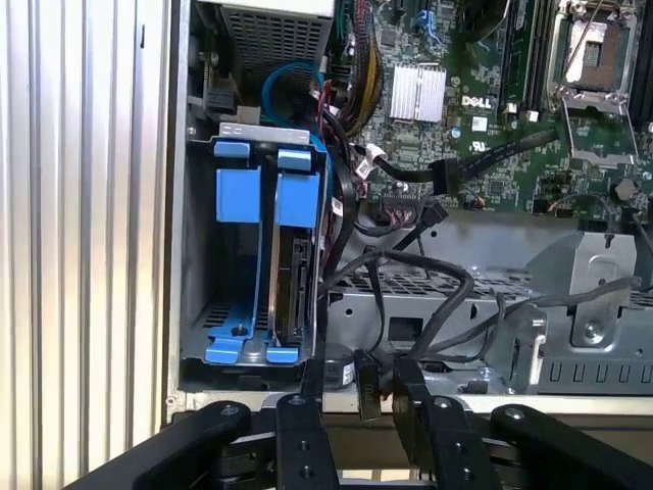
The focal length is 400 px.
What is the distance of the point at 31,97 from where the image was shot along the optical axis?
322 millimetres

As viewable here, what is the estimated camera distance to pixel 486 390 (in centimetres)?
24.3

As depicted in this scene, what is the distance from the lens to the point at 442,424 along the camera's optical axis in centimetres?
10.0

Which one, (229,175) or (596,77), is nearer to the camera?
(229,175)

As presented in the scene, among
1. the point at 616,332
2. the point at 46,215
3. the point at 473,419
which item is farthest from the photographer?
the point at 46,215

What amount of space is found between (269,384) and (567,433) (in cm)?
14.6

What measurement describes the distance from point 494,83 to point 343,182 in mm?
195

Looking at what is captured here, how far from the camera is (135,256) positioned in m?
0.35

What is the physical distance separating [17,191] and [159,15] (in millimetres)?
186

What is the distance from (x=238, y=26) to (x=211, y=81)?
3.0 cm

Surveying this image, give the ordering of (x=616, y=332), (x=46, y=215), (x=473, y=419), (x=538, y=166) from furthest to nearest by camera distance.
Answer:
(x=538, y=166) > (x=46, y=215) > (x=616, y=332) > (x=473, y=419)

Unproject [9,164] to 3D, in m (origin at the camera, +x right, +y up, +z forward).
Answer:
(-0.259, 0.069, 0.325)

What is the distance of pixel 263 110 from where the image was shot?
25.6cm

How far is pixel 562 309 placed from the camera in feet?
0.95

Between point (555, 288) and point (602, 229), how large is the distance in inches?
4.82

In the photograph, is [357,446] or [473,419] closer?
[473,419]

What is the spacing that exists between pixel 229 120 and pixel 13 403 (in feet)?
1.06

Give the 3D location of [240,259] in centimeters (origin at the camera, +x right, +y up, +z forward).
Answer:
(-7.5, -0.9, 34.8)

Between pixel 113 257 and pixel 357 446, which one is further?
pixel 113 257

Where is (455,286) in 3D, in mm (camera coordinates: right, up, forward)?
(103, -30, 325)

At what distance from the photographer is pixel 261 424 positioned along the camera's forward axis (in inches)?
4.24

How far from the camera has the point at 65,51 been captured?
1.056ft

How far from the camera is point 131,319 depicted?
1.160ft
